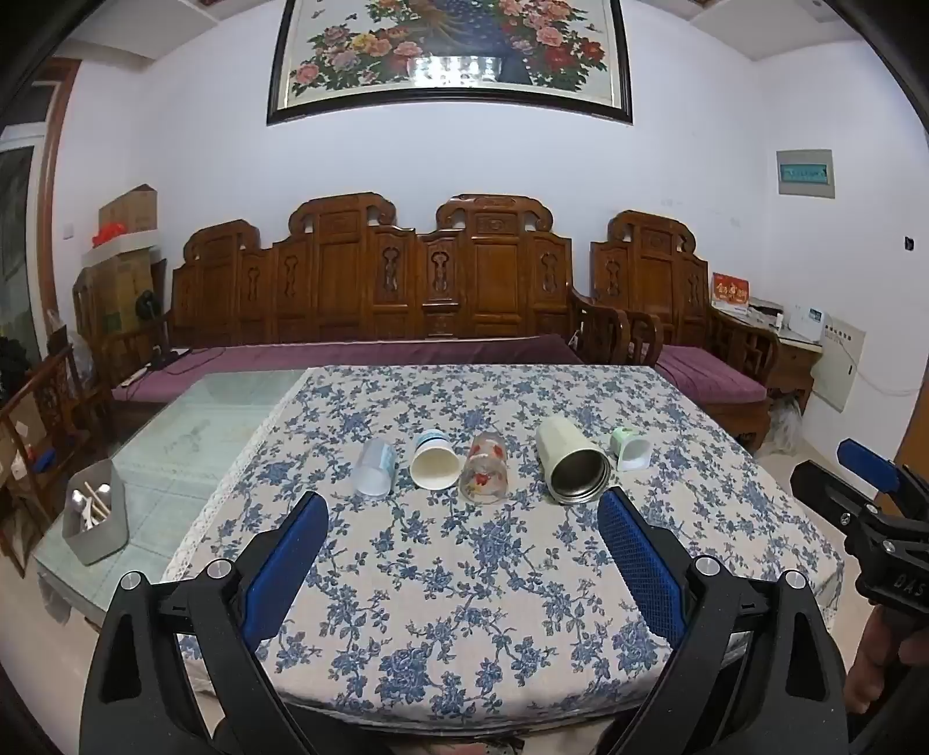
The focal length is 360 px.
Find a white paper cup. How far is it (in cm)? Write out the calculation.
Pixel: (436, 465)
Edge pixels: (412, 456), (461, 464)
Size in pixels = sqrt((461 - 412)^2 + (464 - 456)^2) = 50 px
Actual size: about 7.0 cm
Distance = focal length * actual size / size in pixels = 360 * 7.0 / 50 = 50.4 cm
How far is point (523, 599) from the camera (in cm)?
33.9
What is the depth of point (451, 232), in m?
1.476
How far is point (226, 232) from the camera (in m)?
1.398
